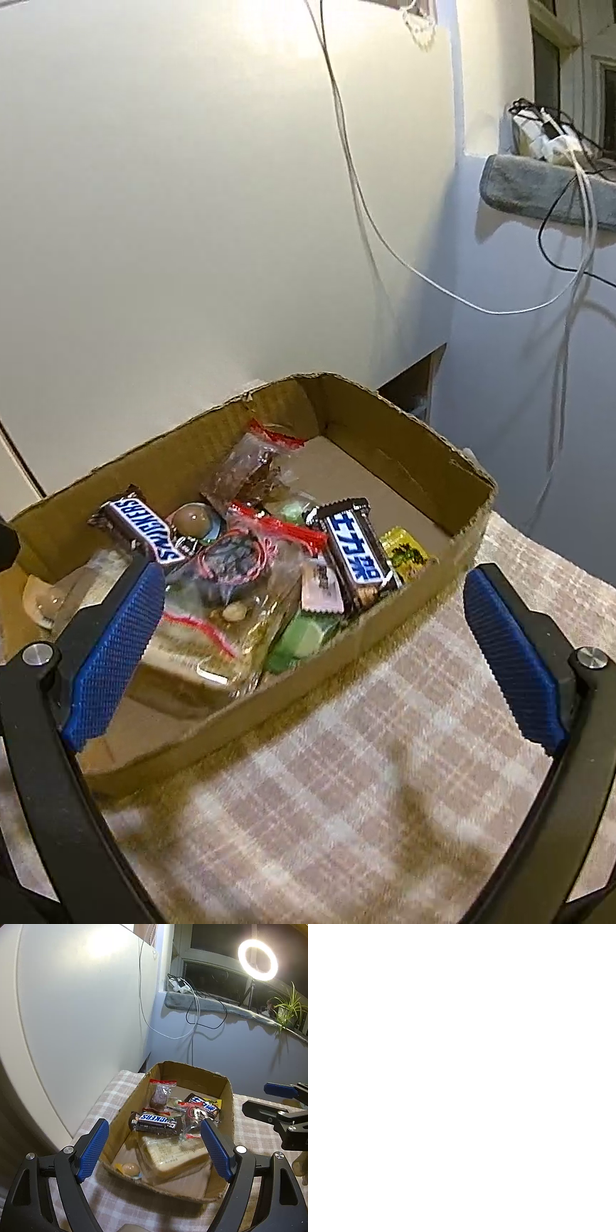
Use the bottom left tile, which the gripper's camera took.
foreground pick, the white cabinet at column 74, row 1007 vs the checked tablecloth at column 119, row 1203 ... The checked tablecloth
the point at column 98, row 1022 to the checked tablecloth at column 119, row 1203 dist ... 30.9 cm
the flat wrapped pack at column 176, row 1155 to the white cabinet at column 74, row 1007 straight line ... 26.2 cm
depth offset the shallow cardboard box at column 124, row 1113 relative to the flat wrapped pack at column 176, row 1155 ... 4.1 cm
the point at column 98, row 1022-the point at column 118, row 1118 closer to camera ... The point at column 118, row 1118
